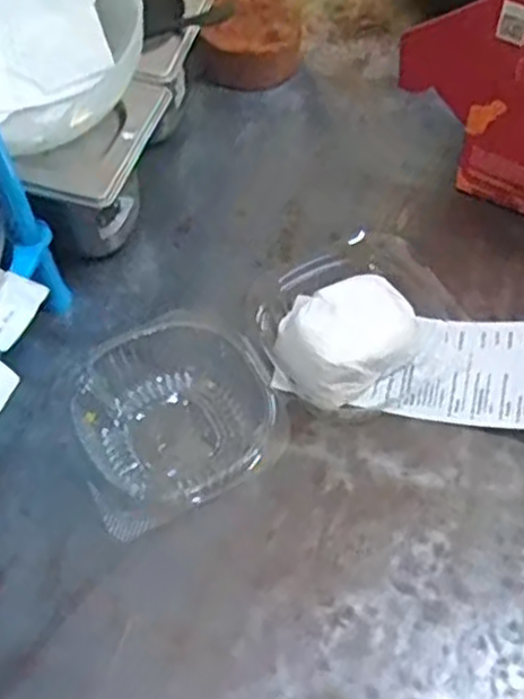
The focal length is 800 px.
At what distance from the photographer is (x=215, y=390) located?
526 mm

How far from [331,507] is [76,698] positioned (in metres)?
0.180

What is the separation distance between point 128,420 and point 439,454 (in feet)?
0.649

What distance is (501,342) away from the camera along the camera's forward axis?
0.528 metres

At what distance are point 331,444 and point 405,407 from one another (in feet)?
0.184

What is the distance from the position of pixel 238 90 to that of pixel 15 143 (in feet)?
0.763

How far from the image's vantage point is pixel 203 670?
43.3 centimetres

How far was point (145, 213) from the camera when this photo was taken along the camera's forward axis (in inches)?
23.91

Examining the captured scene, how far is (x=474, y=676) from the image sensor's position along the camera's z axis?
426 millimetres

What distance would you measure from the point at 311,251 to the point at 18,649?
323mm

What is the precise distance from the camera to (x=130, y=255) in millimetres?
586

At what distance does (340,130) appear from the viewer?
2.170ft

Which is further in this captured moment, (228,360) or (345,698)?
(228,360)

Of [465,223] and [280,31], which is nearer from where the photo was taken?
[465,223]

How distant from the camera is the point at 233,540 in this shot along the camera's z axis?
0.475 m

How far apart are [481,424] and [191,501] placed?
0.190 meters

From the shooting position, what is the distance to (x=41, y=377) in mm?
538

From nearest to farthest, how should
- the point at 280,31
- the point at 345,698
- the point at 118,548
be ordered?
the point at 345,698 → the point at 118,548 → the point at 280,31

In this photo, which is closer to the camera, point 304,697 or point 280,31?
point 304,697

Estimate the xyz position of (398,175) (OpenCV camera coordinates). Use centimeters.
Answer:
(10.2, -12.8, 60.9)

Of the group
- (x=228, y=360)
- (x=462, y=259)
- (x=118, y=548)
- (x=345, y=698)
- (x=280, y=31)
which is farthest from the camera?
(x=280, y=31)

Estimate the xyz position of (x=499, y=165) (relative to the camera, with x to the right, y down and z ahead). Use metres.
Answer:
(0.166, -0.127, 0.567)

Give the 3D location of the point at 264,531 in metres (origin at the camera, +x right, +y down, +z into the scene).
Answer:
(0.002, 0.110, 0.477)
